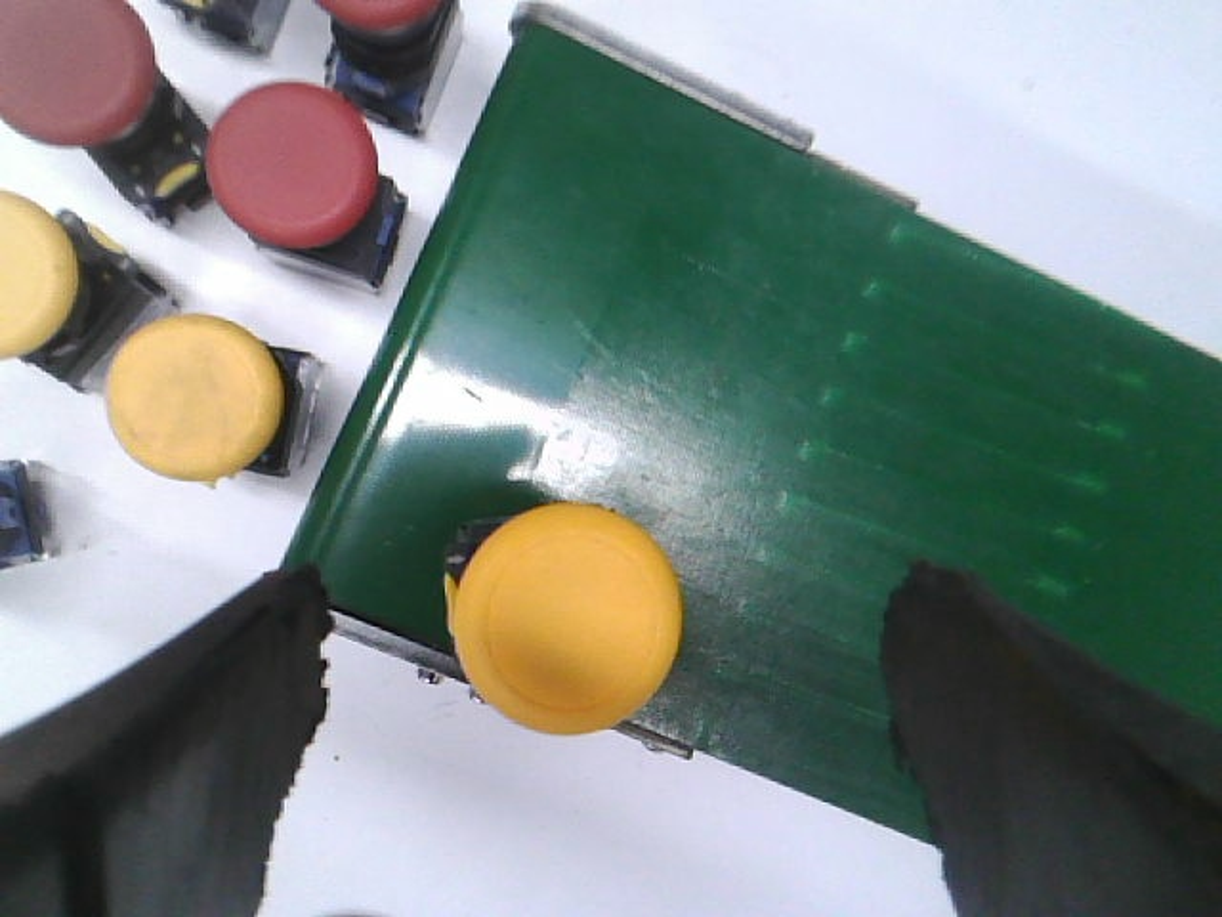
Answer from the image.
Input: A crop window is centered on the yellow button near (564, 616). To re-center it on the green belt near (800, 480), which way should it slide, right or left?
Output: Right.
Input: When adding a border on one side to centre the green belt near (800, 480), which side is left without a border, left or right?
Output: Left.
